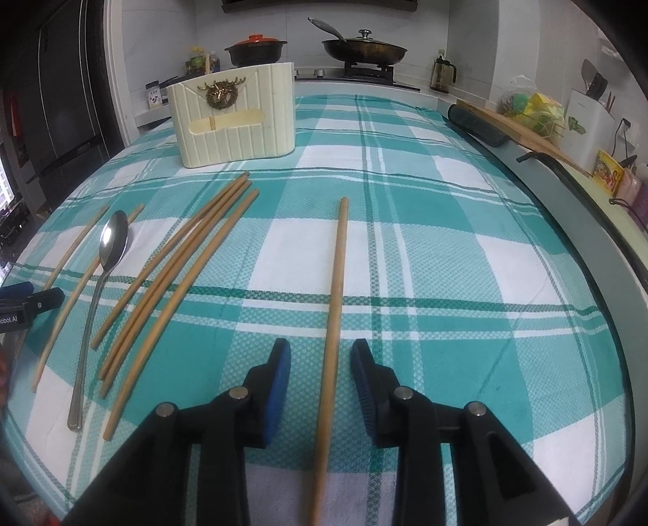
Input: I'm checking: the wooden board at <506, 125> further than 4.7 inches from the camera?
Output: yes
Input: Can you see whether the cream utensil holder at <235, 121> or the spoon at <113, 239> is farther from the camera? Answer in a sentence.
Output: It's the cream utensil holder.
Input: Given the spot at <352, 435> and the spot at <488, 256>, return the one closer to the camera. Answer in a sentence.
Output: The spot at <352, 435> is in front.
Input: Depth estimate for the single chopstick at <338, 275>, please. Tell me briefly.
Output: About 6.2 inches.
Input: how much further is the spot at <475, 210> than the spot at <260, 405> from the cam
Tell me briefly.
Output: By about 5.6 inches.
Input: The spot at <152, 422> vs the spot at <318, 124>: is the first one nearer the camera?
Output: yes
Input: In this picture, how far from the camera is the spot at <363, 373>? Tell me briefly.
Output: Approximately 3.6 inches.
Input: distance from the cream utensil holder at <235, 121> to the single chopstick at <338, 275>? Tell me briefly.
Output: Around 9.1 inches.
